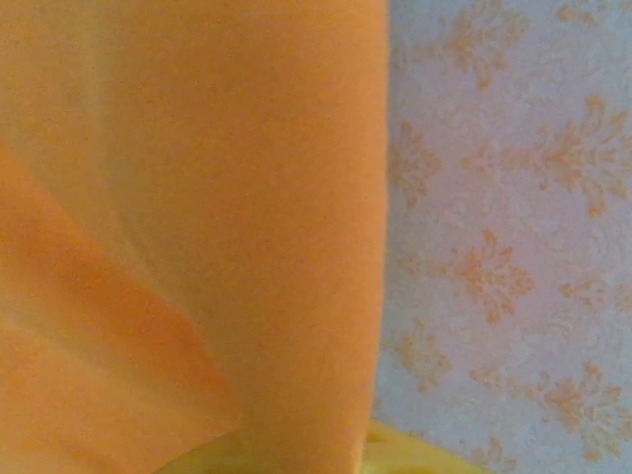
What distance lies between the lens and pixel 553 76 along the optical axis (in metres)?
0.251

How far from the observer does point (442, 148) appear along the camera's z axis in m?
0.314

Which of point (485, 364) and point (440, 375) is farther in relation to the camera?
point (440, 375)

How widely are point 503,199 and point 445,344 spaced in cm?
11.2

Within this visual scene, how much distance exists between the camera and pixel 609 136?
23.4 centimetres

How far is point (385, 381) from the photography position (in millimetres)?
397

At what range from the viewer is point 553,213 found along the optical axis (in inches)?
10.37

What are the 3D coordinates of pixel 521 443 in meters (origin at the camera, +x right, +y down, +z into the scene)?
(0.130, 0.130, 0.304)

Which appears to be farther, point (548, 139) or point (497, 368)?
point (497, 368)

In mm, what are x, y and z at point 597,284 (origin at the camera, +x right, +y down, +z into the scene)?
(145, 25, 251)

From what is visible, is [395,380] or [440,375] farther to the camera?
[395,380]

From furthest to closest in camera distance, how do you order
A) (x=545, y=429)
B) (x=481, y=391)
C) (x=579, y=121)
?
(x=481, y=391) → (x=545, y=429) → (x=579, y=121)

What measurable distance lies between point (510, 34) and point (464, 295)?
0.157 m

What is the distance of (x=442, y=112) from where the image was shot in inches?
12.17

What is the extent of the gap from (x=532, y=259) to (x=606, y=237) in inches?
1.66

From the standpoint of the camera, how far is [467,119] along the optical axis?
295 millimetres

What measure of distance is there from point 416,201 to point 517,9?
0.129 meters

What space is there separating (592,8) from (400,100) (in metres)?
0.127

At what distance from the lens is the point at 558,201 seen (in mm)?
260

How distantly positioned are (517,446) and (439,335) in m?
0.085

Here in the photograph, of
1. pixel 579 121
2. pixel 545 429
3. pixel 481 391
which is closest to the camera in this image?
pixel 579 121

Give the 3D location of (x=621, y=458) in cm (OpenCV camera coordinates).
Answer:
(16.3, 11.8, 25.5)

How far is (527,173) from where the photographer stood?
27.1cm
